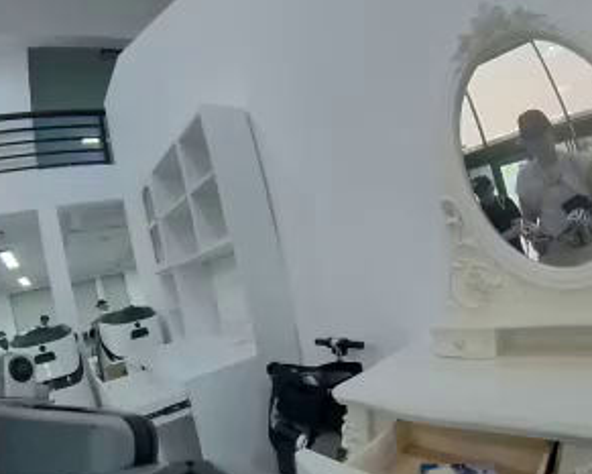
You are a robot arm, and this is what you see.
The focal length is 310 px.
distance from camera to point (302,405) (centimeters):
91
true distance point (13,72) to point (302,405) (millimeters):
5604
